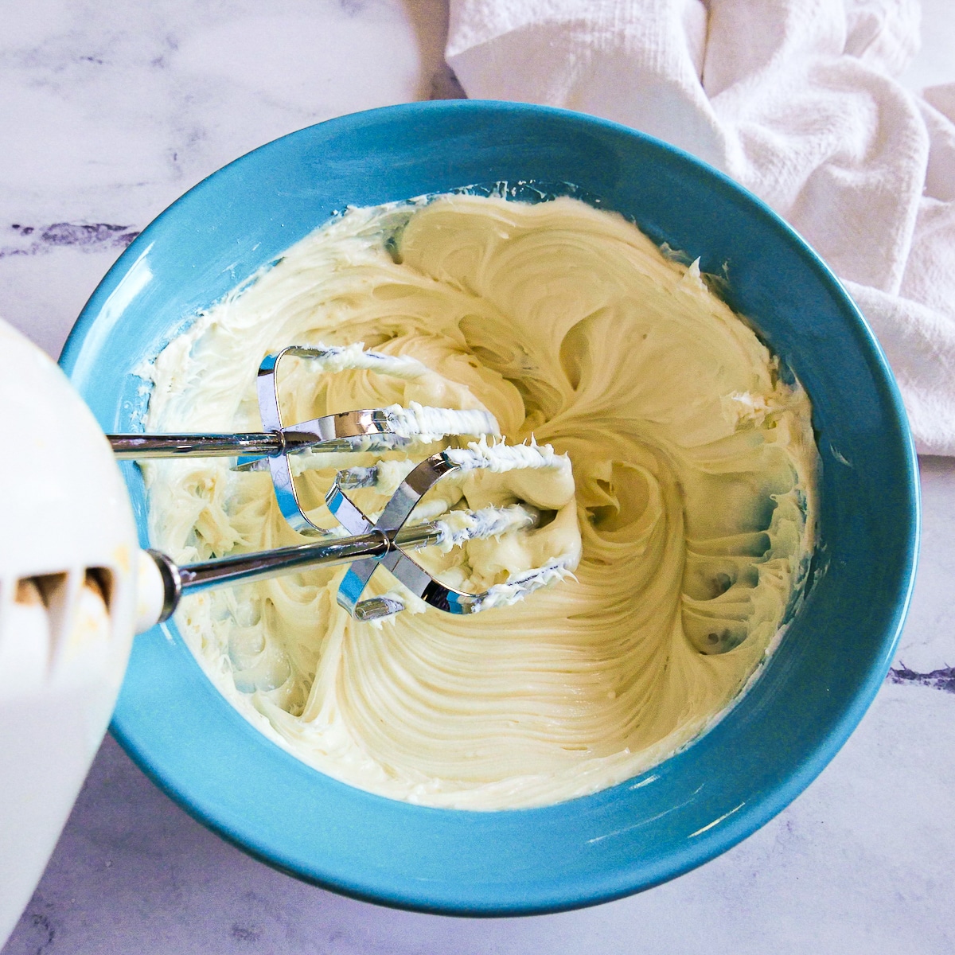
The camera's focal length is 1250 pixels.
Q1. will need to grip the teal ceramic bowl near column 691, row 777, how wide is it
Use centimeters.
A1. Approximately 25.7 centimeters.

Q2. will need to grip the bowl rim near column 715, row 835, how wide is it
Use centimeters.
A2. Approximately 24.4 centimeters.

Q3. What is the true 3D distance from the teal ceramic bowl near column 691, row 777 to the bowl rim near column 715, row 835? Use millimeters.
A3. Approximately 23 millimeters.

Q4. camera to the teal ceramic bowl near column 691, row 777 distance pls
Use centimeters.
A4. Approximately 38.4 centimeters.

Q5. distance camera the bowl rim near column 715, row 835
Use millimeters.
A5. Approximately 365 millimeters.

